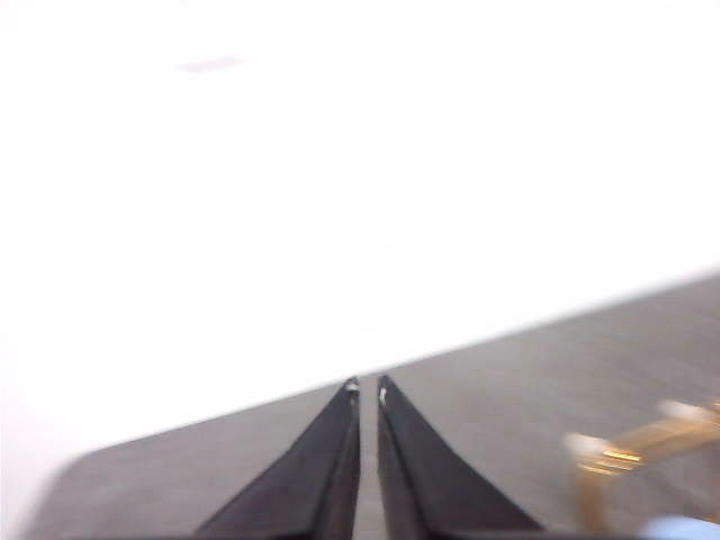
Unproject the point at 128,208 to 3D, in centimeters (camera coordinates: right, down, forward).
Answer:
(-30.2, -7.8, 64.8)

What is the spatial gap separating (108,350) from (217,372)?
148 millimetres

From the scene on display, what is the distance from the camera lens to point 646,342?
0.73 m

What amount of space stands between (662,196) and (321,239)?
56.5 centimetres

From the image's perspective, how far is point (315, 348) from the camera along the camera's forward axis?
773 mm

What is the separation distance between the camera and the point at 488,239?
785mm

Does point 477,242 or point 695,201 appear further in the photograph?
point 695,201

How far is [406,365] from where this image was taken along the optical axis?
2.619ft

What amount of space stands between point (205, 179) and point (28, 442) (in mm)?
450

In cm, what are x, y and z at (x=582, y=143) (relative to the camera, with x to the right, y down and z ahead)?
(32.2, -19.2, 77.3)

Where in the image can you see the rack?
(630, 456)

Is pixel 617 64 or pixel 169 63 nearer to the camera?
pixel 169 63

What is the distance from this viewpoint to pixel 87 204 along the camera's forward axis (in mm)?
635

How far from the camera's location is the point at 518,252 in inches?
31.74

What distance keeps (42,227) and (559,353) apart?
71.0 centimetres

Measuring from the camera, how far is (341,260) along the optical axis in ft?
2.42

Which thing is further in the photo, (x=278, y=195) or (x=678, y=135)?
(x=678, y=135)

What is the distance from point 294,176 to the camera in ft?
2.24
